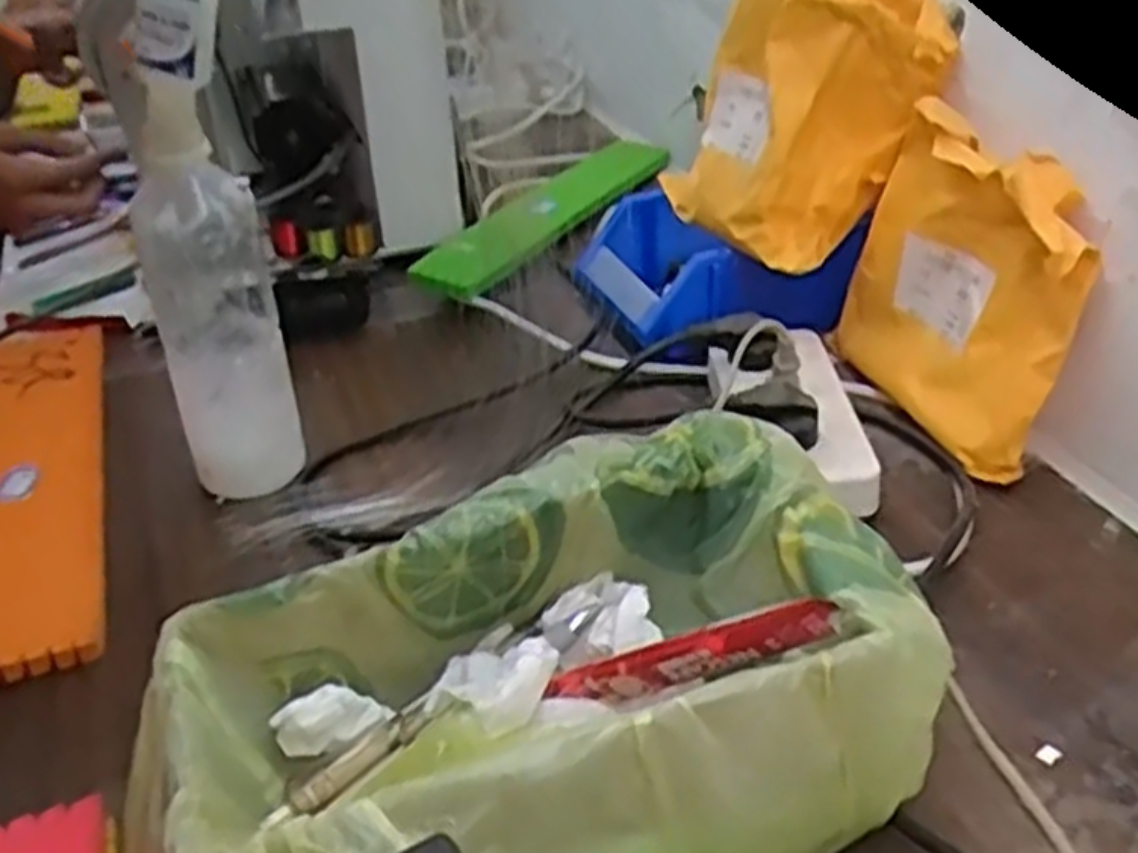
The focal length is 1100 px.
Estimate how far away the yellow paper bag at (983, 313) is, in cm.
64.4
